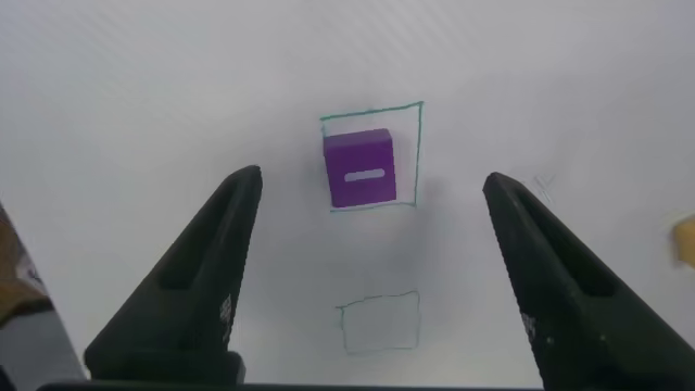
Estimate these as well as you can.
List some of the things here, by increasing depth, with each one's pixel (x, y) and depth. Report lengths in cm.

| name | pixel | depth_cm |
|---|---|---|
| purple cube | [359, 166] | 15.2 |
| yellow block | [683, 232] | 19.1 |

